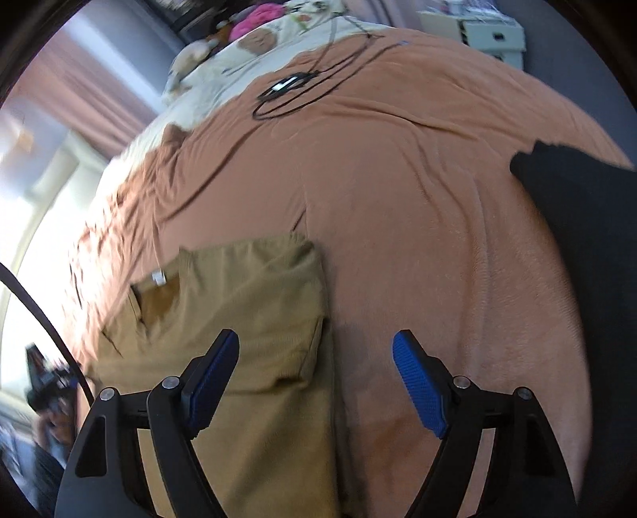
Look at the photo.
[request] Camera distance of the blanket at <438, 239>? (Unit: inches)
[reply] 6.8
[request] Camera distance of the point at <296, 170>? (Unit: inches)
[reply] 11.3
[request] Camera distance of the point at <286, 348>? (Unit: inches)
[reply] 7.2
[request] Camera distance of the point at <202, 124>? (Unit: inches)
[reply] 24.5
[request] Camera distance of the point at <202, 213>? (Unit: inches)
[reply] 14.2
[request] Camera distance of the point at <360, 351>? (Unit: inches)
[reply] 6.4
